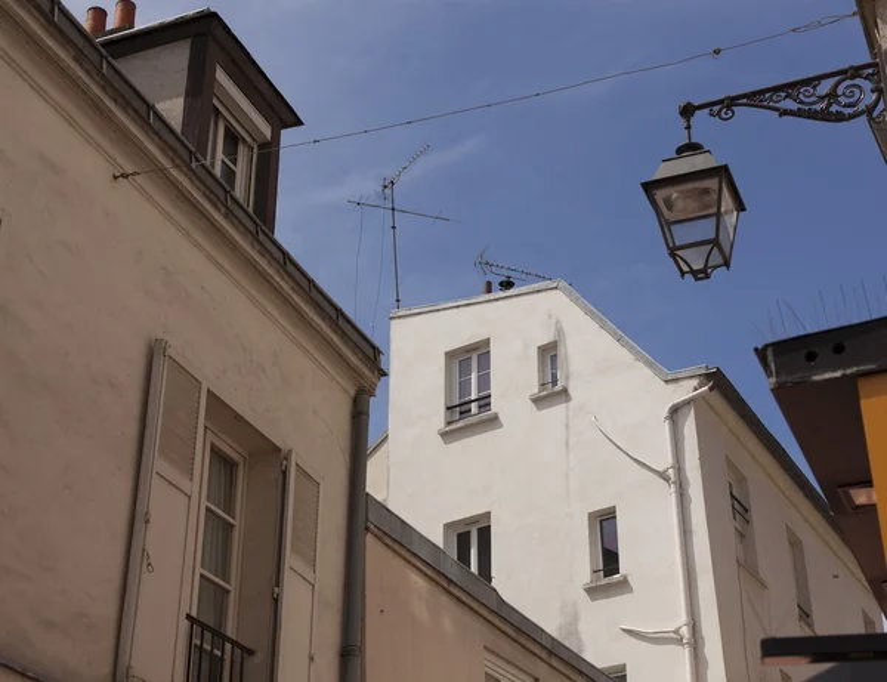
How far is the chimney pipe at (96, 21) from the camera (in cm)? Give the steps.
Opposite edges: (96, 6), (96, 36)
Physical size ≈ 25.3 cm
Apparent size = 36 - 6 = 30 px
Focal length ≈ 1490 px
Depth = focal length · physical size / apparent size = 1490 · 25.3 / 30 = 1256.6 cm
